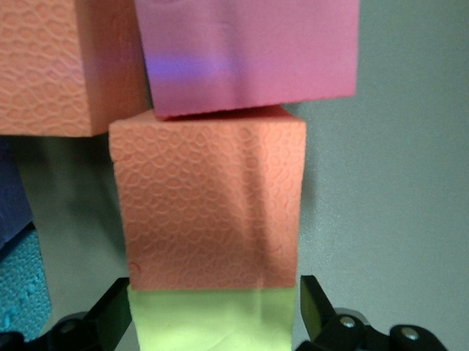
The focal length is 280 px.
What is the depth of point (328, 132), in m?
0.148
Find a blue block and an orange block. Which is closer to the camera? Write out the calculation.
Blue block: pixel (25, 303), depth ≈ 14.6 cm
Orange block: pixel (209, 184), depth ≈ 9.1 cm
Compare the depths: 9.1 < 14.6
Closer: orange block
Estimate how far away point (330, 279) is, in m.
0.176
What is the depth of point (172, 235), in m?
0.096
